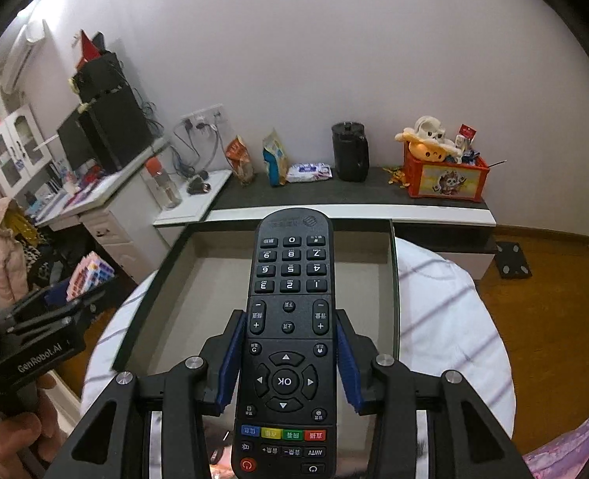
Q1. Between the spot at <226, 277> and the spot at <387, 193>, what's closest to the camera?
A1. The spot at <226, 277>

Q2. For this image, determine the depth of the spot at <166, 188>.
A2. 992mm

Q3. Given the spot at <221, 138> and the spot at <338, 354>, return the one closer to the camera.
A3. The spot at <338, 354>

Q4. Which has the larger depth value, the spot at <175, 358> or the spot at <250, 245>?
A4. The spot at <250, 245>

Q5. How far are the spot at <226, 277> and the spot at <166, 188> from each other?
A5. 891mm

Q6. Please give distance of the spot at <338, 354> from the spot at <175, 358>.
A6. 236mm

